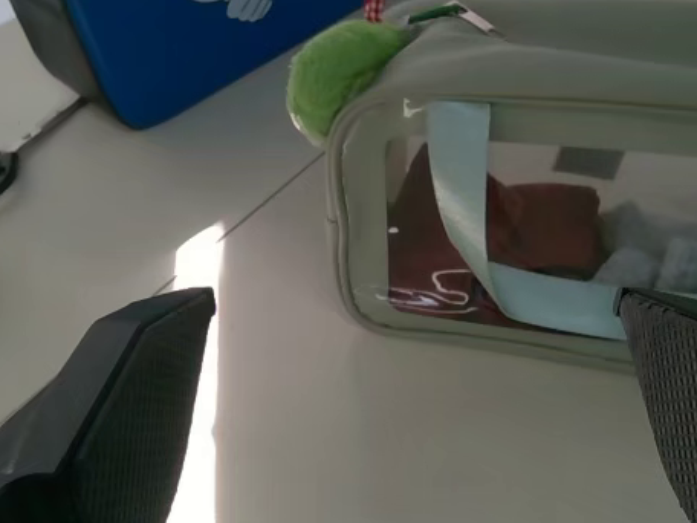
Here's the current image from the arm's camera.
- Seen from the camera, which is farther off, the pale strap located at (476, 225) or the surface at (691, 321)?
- The pale strap located at (476, 225)
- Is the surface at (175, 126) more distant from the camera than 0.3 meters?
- Yes
